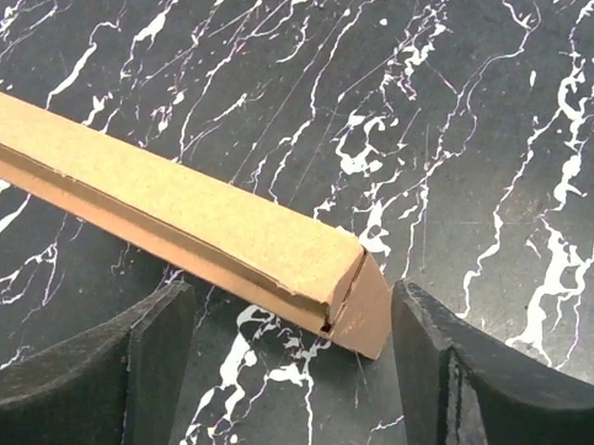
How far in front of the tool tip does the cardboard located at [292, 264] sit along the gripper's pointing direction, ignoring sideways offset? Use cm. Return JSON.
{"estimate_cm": 1.3}

